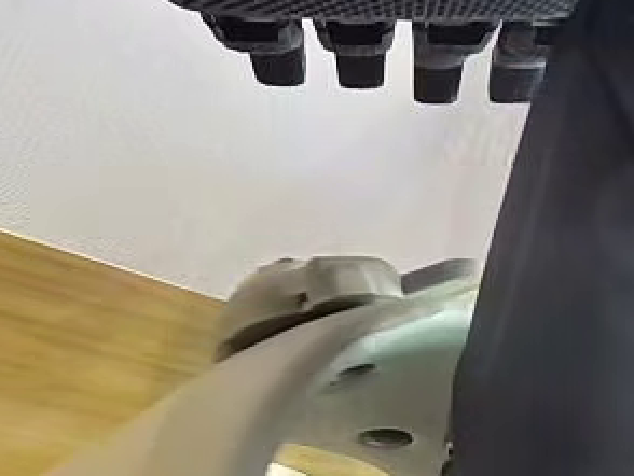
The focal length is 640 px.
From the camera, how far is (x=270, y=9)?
3.20 inches

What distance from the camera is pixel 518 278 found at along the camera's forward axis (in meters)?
0.060

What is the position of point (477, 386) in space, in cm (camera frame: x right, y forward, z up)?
(1.7, 6.8, -1.6)

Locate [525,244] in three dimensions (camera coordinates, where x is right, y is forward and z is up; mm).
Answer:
(20, 59, -1)

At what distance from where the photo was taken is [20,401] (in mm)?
183

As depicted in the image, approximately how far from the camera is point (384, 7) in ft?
0.247

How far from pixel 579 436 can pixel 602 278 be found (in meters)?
0.014

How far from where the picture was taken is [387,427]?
0.342 ft

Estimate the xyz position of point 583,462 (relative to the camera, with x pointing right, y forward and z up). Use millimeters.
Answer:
(23, 56, -20)

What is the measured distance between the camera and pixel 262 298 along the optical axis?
105 millimetres

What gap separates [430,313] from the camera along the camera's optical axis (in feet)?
0.293

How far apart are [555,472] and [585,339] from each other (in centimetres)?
1.3

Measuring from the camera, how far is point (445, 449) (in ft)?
0.351

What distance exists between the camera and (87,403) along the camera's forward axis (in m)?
0.191
